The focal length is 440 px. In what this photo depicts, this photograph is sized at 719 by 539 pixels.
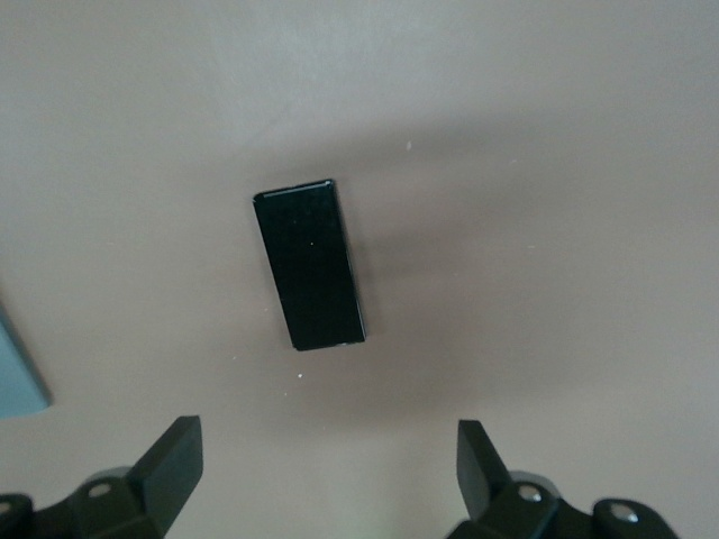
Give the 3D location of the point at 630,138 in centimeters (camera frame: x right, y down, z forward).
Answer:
(22.5, -11.1, 36.1)

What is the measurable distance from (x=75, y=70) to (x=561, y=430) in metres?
0.58

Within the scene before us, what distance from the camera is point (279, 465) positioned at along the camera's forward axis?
1.635 feet

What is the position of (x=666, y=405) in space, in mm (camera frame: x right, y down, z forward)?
(329, 146, 465)

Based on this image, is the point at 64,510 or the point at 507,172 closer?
the point at 64,510

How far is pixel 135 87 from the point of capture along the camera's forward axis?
34.7 centimetres

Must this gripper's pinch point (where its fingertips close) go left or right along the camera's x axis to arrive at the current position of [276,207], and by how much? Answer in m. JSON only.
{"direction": "left", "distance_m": 0.063}

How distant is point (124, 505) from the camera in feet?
0.34

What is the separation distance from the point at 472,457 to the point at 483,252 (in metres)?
0.29

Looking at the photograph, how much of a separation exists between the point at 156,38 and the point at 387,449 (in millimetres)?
453

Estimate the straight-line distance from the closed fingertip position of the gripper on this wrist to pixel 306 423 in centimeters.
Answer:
33.4

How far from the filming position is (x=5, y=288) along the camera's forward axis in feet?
1.35

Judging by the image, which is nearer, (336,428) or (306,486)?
(336,428)

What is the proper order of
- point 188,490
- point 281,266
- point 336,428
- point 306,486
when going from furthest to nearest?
point 306,486
point 336,428
point 281,266
point 188,490

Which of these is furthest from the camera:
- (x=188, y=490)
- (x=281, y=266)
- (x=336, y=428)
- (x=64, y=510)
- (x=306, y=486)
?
(x=306, y=486)

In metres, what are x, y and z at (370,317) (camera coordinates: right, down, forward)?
(0.008, 0.045, 0.427)

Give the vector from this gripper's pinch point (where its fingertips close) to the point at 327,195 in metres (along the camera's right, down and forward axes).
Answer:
(-0.019, -0.124, 0.206)

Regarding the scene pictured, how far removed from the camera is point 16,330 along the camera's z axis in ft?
1.41

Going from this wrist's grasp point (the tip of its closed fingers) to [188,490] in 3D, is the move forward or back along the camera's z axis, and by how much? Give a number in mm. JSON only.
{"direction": "back", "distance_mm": 27}

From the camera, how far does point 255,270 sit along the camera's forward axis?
408 mm

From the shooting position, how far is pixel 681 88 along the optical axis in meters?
0.35

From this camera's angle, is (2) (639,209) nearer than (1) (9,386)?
Yes

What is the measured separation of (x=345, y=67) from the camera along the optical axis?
0.34 metres

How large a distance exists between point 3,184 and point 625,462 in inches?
27.27

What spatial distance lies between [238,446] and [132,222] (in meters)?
0.27

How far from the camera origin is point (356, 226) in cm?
39.2

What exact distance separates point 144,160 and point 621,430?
21.95 inches
